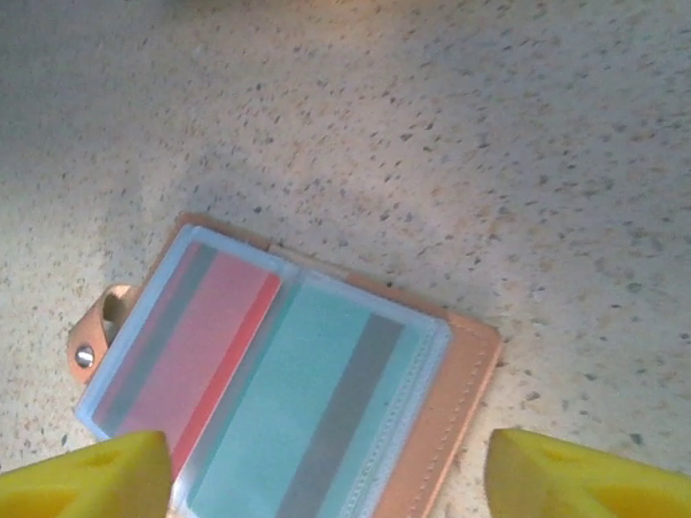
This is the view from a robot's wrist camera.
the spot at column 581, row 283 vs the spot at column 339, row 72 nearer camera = spot at column 581, row 283
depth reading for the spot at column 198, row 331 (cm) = 20
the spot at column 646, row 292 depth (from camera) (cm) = 14
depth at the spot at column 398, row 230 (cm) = 19
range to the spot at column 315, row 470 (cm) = 16
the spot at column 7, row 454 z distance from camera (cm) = 25
